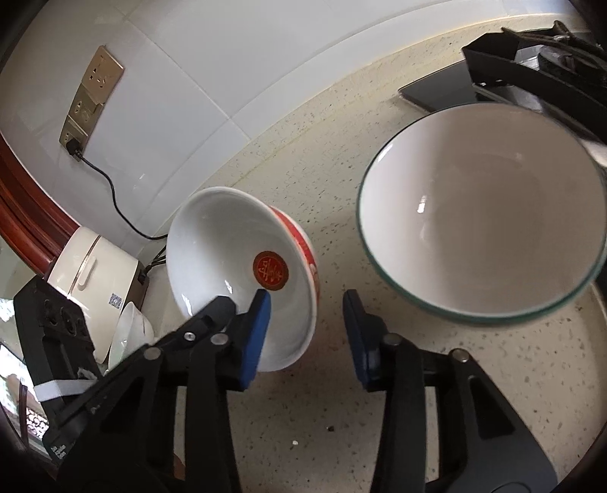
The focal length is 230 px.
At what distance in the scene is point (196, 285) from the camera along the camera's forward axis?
142 mm

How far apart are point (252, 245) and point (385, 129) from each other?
0.186 meters

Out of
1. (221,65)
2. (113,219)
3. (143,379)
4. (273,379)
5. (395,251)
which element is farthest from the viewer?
(113,219)

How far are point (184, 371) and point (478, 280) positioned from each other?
0.131 metres

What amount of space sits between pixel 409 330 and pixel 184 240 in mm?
139

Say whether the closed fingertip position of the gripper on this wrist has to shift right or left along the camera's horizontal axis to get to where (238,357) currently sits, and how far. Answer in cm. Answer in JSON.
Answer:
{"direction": "left", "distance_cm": 2.4}

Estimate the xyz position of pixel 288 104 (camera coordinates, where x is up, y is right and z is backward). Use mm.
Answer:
(207, -26, -313)

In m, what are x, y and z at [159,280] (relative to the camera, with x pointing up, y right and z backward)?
(-0.078, -0.280, -0.380)

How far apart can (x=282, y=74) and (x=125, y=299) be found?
1.579ft

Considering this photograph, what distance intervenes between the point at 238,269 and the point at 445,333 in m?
0.130

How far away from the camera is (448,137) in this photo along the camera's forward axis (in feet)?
0.317

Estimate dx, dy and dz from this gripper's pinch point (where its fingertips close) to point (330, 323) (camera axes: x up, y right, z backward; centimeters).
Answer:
(-1.4, 1.4, -0.6)

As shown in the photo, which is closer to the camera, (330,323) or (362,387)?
(362,387)

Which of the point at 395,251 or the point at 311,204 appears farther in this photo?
the point at 311,204

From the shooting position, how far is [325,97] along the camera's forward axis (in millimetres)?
305

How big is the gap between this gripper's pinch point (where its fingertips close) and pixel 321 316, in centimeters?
2.0

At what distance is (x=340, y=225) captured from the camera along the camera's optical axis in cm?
17.9

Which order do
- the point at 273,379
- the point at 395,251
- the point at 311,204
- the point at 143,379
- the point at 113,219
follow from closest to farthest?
the point at 143,379 → the point at 395,251 → the point at 273,379 → the point at 311,204 → the point at 113,219

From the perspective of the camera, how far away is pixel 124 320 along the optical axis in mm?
248

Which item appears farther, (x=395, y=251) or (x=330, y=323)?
(x=330, y=323)

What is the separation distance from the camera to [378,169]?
102 mm

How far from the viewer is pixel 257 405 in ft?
0.412

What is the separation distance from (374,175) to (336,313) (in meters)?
0.083

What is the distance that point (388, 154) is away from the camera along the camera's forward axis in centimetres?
10.3

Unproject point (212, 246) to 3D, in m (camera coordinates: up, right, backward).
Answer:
(-0.004, -0.060, -0.142)

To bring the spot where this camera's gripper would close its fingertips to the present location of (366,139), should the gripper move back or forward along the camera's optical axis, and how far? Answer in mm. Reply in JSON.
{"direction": "forward", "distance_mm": 100}

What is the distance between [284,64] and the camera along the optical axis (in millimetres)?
267
